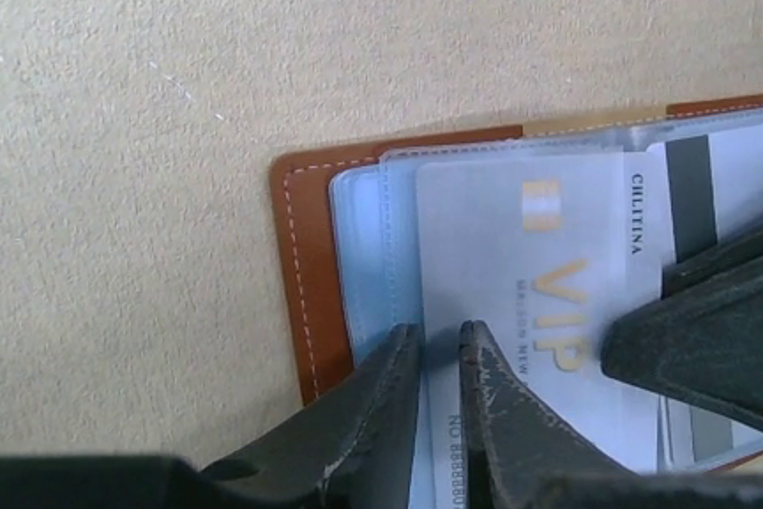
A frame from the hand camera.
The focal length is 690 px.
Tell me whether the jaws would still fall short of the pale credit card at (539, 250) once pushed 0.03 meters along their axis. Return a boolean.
False

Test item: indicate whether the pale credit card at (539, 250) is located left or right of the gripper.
In this image, the pale credit card at (539, 250) sits on the gripper's right.

